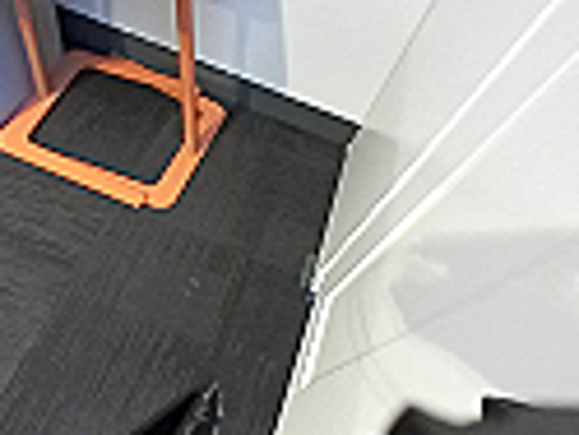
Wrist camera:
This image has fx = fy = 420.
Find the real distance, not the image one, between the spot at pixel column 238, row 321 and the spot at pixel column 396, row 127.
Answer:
57.3 centimetres
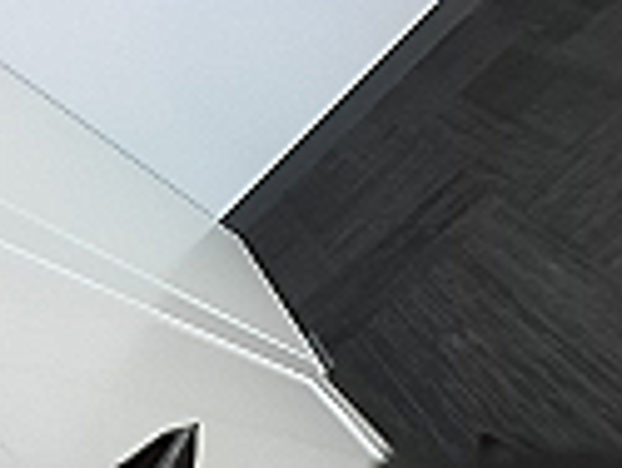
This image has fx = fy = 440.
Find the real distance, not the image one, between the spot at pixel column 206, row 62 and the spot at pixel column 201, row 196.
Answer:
31.6 centimetres
